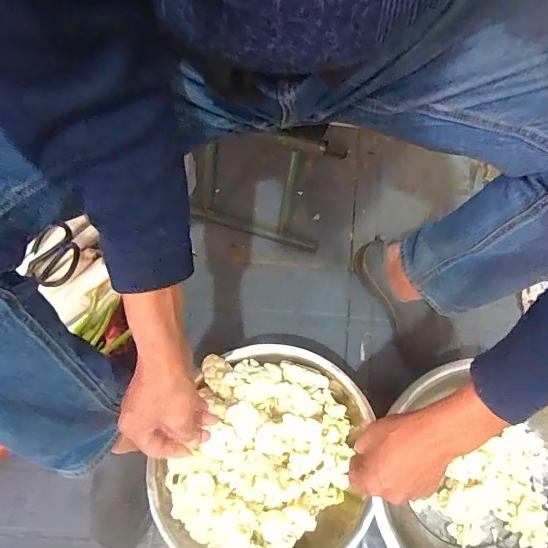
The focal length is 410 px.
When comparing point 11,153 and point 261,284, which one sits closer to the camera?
point 11,153

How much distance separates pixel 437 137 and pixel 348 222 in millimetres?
403

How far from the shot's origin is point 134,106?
0.344 m

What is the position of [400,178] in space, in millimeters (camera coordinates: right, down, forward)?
(268, -194, 865)

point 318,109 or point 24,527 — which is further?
point 24,527

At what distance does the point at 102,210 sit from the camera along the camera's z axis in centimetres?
36.3

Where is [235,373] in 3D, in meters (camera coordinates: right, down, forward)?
(-0.055, 0.154, 0.615)

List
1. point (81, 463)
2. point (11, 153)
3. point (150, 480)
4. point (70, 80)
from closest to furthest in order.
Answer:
point (70, 80), point (11, 153), point (81, 463), point (150, 480)

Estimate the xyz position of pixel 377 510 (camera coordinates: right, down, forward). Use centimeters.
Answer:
(14.7, 33.7, 53.4)

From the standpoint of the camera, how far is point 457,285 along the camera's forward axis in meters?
0.549

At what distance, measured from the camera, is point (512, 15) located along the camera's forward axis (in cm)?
34.5

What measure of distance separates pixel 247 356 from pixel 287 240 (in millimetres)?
275

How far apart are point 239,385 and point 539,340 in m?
0.418

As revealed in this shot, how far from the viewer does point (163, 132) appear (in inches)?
14.40

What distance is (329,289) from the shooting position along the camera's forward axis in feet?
2.583

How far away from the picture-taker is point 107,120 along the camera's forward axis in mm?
333

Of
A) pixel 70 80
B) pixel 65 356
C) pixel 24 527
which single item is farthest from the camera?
pixel 24 527

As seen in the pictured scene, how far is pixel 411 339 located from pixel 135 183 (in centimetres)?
53.9

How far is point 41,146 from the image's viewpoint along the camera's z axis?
0.340m

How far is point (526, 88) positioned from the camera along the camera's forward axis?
336mm

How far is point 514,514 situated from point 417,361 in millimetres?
285

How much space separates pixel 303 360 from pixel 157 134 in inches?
15.82

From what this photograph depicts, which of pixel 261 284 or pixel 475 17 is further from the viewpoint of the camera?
pixel 261 284
